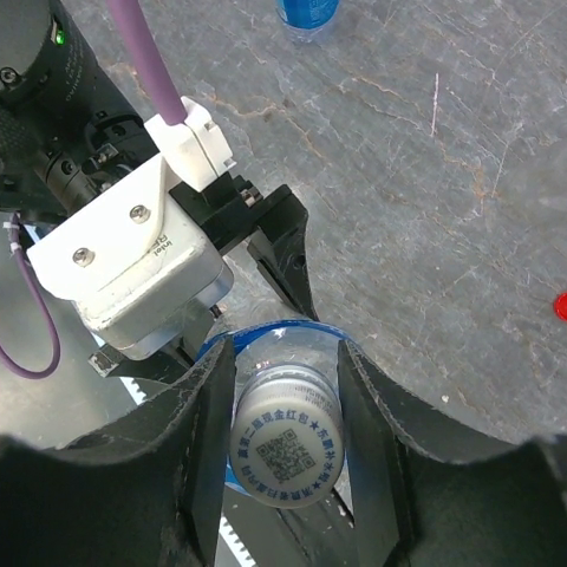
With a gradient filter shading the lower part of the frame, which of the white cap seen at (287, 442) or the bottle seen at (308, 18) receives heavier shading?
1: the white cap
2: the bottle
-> 1
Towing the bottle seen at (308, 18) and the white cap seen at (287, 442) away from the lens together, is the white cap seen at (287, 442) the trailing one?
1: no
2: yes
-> 2
